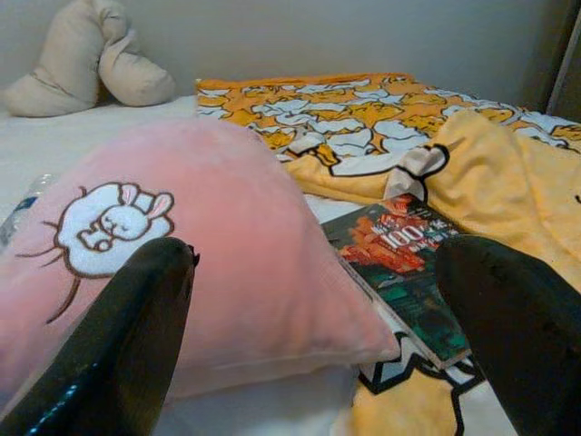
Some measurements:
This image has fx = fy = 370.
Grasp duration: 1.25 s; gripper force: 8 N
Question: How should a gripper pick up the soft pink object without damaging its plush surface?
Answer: Squeeze gently, avoiding the embroidery

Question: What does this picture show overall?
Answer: Two dark gripper fingers reach toward a pink cushion and a book on a bed with a yellow patterned blanket.

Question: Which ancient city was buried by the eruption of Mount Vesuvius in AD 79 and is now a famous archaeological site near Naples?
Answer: The city was Pompeii.

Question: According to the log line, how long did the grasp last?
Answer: 1.25 s

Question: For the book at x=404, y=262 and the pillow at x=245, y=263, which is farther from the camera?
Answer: book

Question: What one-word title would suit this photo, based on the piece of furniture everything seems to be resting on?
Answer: Bed

